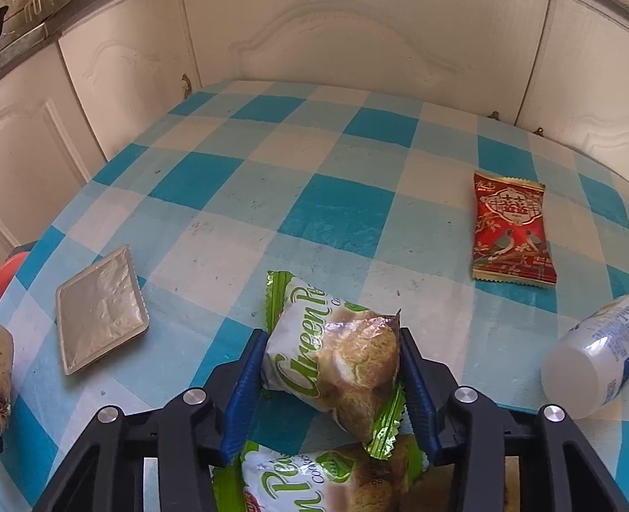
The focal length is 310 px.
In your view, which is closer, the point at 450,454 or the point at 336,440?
the point at 450,454

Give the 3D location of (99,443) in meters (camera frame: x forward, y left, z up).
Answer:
(0.052, 0.055, -0.046)

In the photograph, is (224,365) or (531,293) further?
(531,293)

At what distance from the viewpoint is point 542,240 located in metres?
0.137

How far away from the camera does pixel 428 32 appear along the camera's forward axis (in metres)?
0.219

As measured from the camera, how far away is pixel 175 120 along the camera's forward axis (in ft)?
0.901

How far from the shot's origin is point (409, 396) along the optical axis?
9.0 centimetres

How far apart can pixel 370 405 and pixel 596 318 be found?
108 mm

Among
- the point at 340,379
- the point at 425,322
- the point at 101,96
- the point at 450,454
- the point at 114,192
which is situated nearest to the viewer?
the point at 450,454

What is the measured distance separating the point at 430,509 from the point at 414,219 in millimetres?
149

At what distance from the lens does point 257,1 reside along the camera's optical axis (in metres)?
0.246

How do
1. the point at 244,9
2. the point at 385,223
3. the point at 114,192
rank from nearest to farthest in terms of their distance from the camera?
the point at 385,223 < the point at 114,192 < the point at 244,9

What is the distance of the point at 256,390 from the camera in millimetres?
99

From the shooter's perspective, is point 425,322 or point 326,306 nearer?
point 326,306

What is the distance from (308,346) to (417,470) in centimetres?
6.2

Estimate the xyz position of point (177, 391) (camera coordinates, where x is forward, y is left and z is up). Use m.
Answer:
(0.119, 0.062, -0.060)

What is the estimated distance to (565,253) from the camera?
0.502 feet

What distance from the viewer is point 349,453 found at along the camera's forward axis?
9.1 centimetres

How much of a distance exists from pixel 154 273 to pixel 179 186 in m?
0.075

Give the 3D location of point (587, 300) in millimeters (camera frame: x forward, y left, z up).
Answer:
(130, -165, -27)

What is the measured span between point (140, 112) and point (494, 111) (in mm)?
554

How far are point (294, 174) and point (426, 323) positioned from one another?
0.129 meters

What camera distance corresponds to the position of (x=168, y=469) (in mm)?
50
